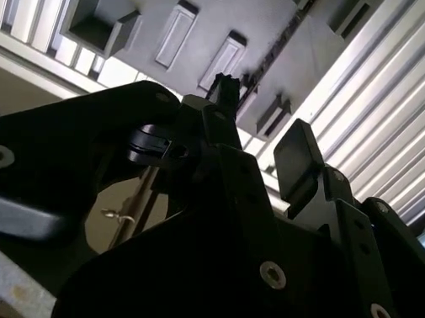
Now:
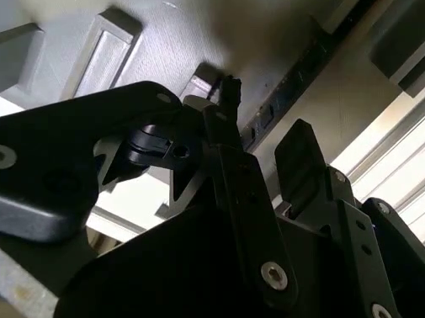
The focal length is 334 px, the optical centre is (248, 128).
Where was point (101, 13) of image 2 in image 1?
[178, 4]
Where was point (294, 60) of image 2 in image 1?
[284, 26]
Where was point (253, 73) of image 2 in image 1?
[261, 35]
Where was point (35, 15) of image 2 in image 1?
[140, 6]
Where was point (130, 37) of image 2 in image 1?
[193, 16]
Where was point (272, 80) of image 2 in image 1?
[272, 39]
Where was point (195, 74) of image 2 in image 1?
[229, 36]
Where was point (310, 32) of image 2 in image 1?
[292, 10]
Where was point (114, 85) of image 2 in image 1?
[181, 46]
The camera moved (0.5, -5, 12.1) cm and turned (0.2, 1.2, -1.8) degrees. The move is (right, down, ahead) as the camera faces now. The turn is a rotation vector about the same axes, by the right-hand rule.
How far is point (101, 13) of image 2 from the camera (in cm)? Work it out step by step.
In image 1: (178, 4)
Lens distortion: small
With the camera's turn undone = (178, 4) rotated by (-0.2, -1.2, 1.8) degrees = (175, 3)
Parallax in x = 175 - 101 = 74 px
Pixels from centre = 175 - 248 = -73 px
Depth = (focal length · move right - pixels from centre · move ahead) / parallax = (334 · 0.5 - (-73) · 12.1) / 74 = (167 - (-883.3)) / 74 = 1050.3 / 74 = 14.2 cm
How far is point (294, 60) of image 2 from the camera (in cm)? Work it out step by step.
In image 1: (284, 26)
Lens distortion: small
With the camera's turn undone = (284, 26) rotated by (-0.2, -1.2, 1.8) degrees = (280, 29)
Parallax in y = 29 - 60 = -31 px
Pixels from centre = 29 - 128 = -99 px
Depth = (focal length · move down - pixels from centre · move ahead) / parallax = (334 · (-5) - (-99) · 12.1) / (-31) = (-1670 - (-1197.9)) / (-31) = -472.1 / (-31) = 15.2 cm
